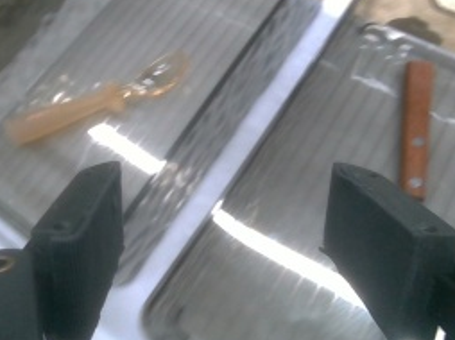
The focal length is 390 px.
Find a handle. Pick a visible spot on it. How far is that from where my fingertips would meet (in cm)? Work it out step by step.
Where the fingertips would meet: at (220, 185), depth ≈ 11.2 cm
Handle: at (33, 124), depth ≈ 26.2 cm
Ahead = object depth - fingertip depth = 26.2 - 11.2 = 15.0 cm
Right of the fingertips ≈ -11.4 cm
Down from the fingertips ≈ -3.3 cm
Total distance = sqrt(ahead^2 + right^2 + down^2) = sqrt(15.0^2 + (-11.4)^2 + (-3.3)^2) = 19.1 cm
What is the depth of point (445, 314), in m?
0.067
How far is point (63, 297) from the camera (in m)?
0.069
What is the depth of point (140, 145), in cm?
26.5
